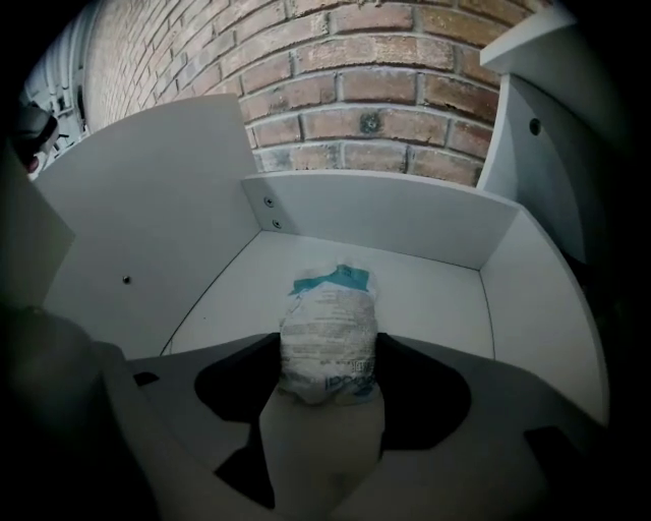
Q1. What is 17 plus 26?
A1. 43

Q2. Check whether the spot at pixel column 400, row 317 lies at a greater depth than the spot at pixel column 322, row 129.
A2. No

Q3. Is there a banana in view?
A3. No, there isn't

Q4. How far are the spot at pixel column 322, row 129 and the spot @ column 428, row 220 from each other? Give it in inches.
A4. Around 9.5 in, point to point.

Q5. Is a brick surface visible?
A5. Yes, at the top

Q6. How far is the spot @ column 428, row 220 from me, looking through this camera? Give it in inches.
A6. The depth is 4.6 in.

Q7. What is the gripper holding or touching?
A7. A white and teal plastic packet

